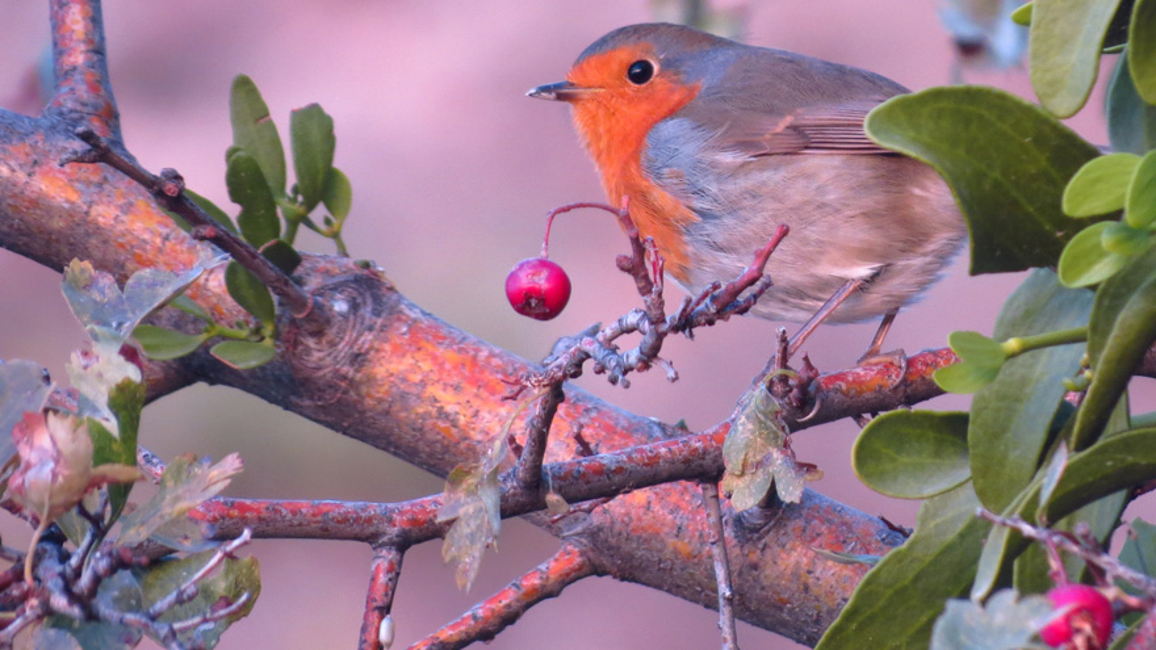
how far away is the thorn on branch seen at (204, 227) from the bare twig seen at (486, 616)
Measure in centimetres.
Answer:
Approximately 9.8 centimetres.
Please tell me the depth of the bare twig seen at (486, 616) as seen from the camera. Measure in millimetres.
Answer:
Approximately 432 millimetres.
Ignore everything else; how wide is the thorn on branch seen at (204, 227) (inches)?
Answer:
Approximately 0.2 inches.
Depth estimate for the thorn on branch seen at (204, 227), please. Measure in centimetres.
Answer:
Approximately 40.9 centimetres.
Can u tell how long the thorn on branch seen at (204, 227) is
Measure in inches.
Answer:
Approximately 2.4 inches.
